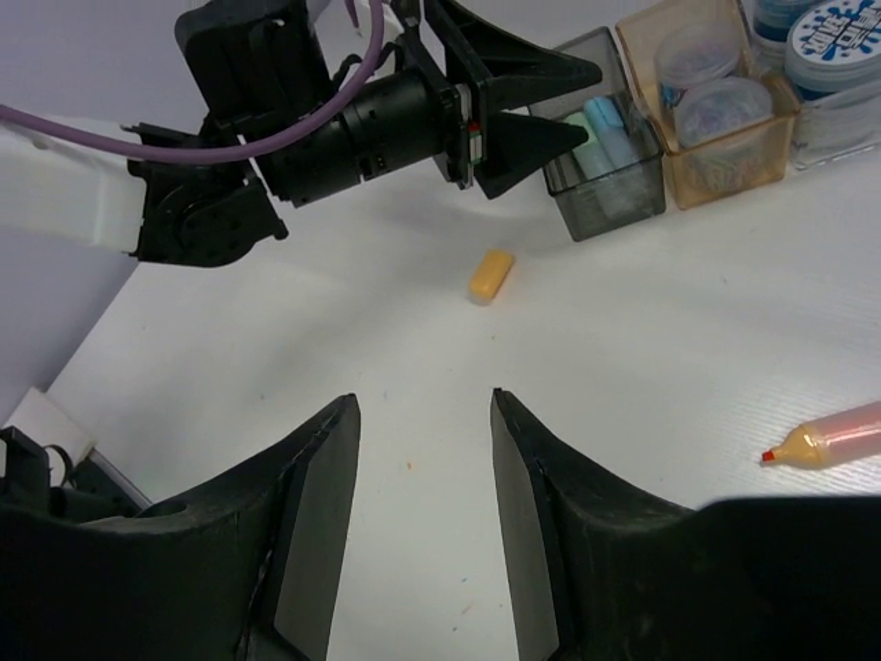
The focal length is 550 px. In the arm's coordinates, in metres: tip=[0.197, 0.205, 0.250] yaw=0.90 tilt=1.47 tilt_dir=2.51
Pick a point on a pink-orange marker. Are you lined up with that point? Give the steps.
Pink-orange marker: at (836, 439)
Going straight down, the gripper lands at: (598, 557)
Error right in the picture: about 0.137 m
Error up in the picture: about 0.043 m
Picture right, in the arm's axes = (cos(yaw), sin(yaw)) = (cos(0.90), sin(0.90)) = (0.622, 0.783)
Picture up, in the arm's axes = (-sin(yaw), cos(yaw)) = (-0.783, 0.622)
Move = error right * picture right + error up * picture up = 0.137 * (0.622, 0.783) + 0.043 * (-0.783, 0.622) = (0.052, 0.134) m
Target = tip + move = (0.197, 0.205) + (0.052, 0.134) = (0.249, 0.339) m
Length of the move = sqrt(0.052^2 + 0.134^2) = 0.144 m
Lined up (within 0.02 m)? 0.144 >= 0.02, so no
